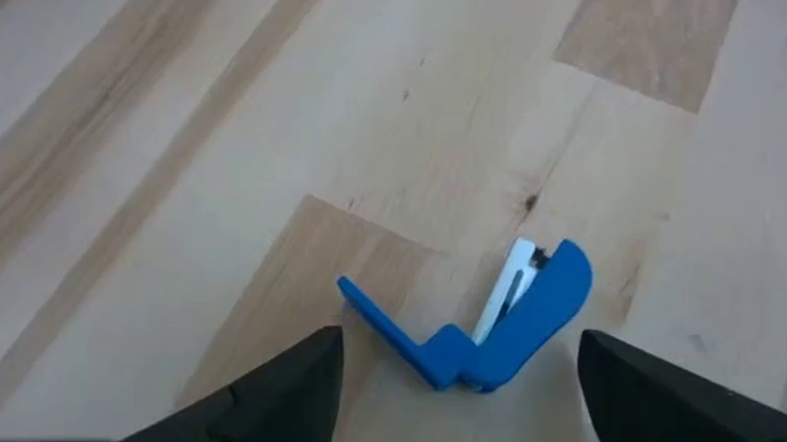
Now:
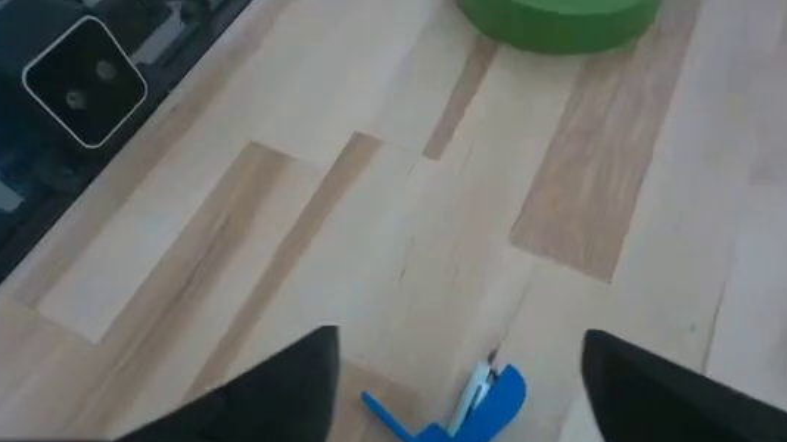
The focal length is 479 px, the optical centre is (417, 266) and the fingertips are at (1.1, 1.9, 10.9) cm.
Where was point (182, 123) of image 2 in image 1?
out of view
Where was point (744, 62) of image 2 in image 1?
out of view
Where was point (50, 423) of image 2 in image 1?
out of view
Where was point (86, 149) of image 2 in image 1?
out of view
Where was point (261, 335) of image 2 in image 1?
[206, 163]
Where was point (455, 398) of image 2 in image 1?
[482, 286]
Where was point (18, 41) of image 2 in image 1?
out of view
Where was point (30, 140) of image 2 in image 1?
out of view
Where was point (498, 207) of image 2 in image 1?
[540, 16]
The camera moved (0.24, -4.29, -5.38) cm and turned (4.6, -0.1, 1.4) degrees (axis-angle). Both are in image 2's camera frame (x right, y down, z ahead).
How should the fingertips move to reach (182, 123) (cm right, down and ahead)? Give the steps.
In image 1: out of view, so can't triangulate
Depth ≈ 23.1 cm
Right of the camera ≈ -11.5 cm
Down from the camera ≈ -7.0 cm
Offset = (right, down, depth) - fingertips = (-11.5, -7.0, 23.1) - (1.1, 1.9, 10.9) = (-12.6, -8.9, 12.2) cm
Between the fingers? no
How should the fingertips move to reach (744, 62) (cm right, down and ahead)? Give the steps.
In image 1: out of view, so can't triangulate
Depth ≈ 24.9 cm
Right of the camera ≈ 17.2 cm
Down from the camera ≈ -10.7 cm
Offset = (right, down, depth) - fingertips = (17.2, -10.7, 24.9) - (1.1, 1.9, 10.9) = (16.1, -12.6, 14.0) cm
Between the fingers? no
